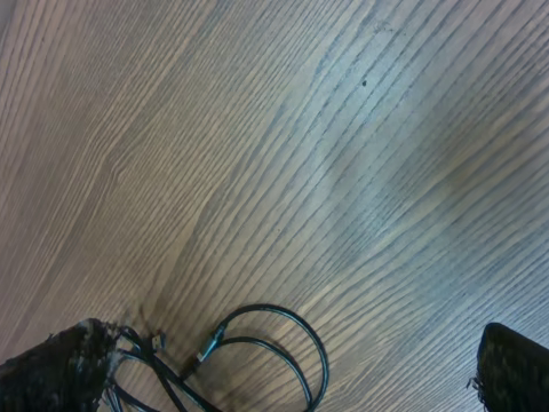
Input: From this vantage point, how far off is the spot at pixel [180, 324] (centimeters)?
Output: 36.6cm.
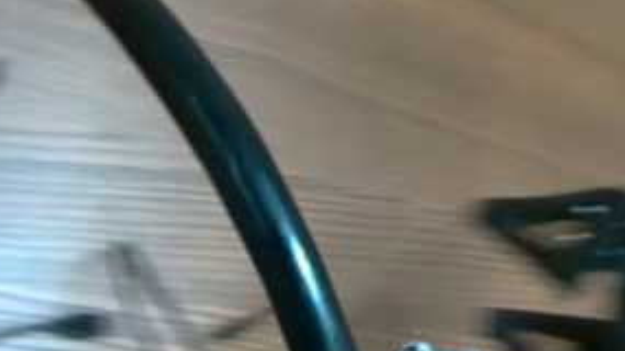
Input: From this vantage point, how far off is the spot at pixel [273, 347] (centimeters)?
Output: 59.0cm.
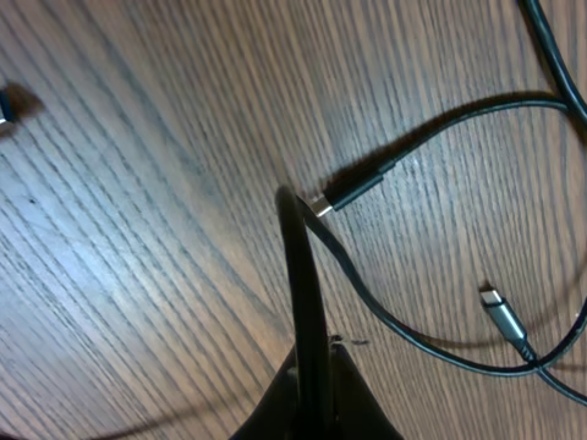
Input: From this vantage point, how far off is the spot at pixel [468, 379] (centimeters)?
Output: 20.6cm.
